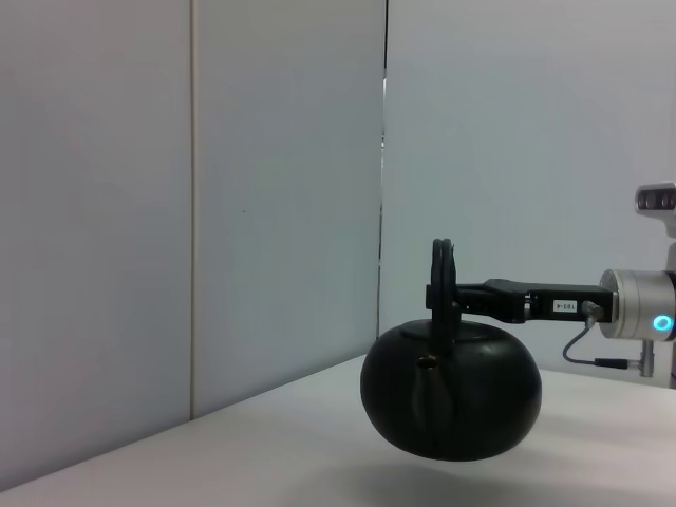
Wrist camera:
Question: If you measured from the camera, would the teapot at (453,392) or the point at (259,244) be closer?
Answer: The teapot at (453,392) is in front.

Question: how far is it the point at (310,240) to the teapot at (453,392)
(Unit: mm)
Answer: About 434mm, straight-line.

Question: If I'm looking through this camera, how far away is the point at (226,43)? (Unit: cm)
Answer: Approximately 67.1cm.

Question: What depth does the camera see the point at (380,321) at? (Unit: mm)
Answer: 1021mm, roughly.

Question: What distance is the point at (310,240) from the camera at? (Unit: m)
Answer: About 0.831m from the camera.

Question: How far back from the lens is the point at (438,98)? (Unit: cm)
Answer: I'd say 94.3cm.

